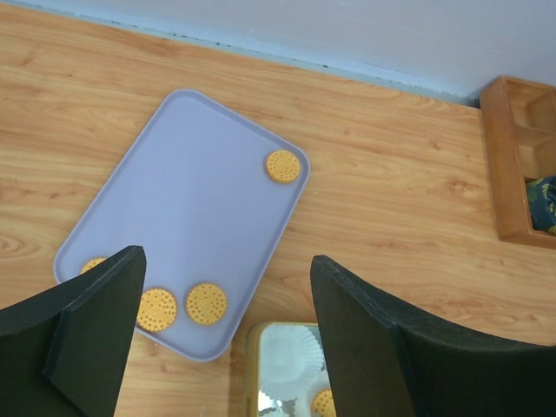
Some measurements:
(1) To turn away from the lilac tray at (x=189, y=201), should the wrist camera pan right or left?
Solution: right
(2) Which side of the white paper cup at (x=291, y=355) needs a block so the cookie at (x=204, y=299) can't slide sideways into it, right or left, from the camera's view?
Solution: left
